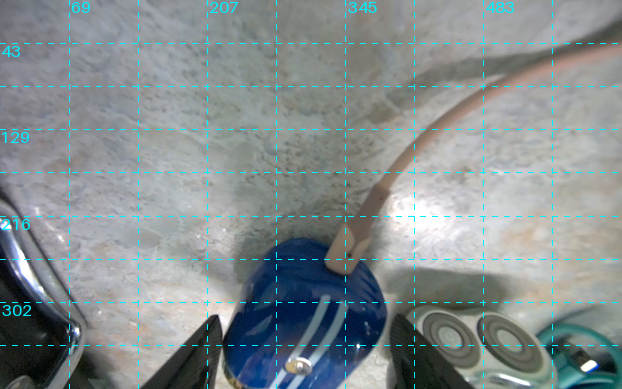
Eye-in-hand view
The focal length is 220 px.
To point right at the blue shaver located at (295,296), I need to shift 0 inches left and 1 inch up.
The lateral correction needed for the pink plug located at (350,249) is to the right.
